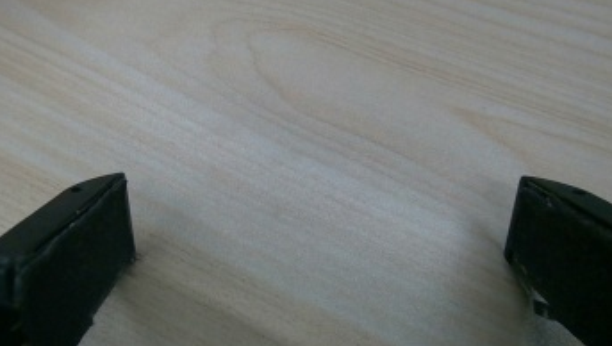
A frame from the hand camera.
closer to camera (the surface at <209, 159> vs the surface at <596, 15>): surface at <209, 159>
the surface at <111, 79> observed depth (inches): 5.9
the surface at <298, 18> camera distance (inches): 6.5
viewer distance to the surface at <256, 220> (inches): 5.0
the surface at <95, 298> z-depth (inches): 3.0
